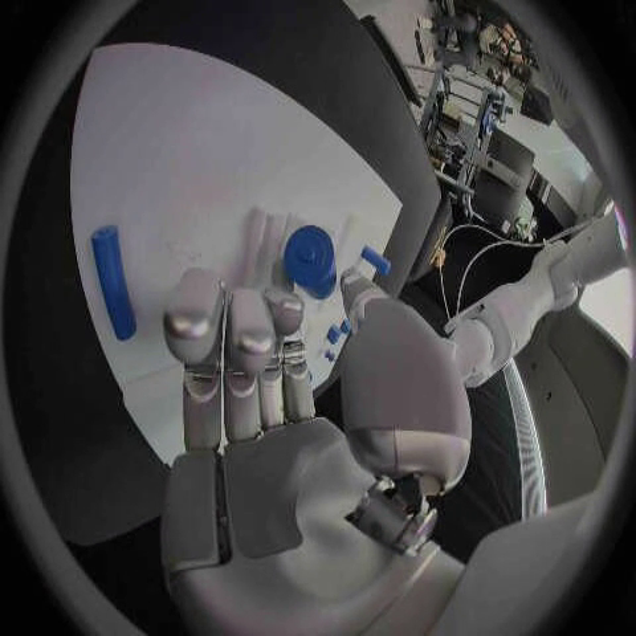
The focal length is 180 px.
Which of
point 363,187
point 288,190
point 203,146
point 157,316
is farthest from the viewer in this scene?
point 363,187

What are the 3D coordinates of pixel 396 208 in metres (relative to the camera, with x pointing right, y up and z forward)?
(0.144, 0.149, 0.266)

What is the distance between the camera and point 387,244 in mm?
312

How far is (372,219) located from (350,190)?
73mm

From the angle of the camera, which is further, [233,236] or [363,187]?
[363,187]

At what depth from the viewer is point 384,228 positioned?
267 mm

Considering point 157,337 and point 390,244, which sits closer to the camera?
point 157,337

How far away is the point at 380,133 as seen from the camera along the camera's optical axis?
152 mm

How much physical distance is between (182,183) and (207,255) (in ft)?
0.134

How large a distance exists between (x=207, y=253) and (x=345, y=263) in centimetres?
16.8

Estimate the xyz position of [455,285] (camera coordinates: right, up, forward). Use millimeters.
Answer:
(2269, 399, 2301)

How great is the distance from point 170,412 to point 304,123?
0.232m

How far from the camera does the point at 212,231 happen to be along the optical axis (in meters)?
0.098

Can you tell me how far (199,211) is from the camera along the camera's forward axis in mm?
86

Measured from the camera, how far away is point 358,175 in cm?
16.3

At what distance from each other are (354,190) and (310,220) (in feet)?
0.208

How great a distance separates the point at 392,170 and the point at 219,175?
0.227 m

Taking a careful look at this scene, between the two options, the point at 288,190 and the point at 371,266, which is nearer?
the point at 288,190

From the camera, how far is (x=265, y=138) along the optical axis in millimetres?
89

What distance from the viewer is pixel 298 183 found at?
0.123 m

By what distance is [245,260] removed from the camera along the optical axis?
0.126m

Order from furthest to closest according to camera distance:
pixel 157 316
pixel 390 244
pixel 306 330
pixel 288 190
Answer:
pixel 390 244
pixel 306 330
pixel 288 190
pixel 157 316

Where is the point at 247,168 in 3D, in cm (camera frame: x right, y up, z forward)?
(-4.1, 7.4, 9.3)
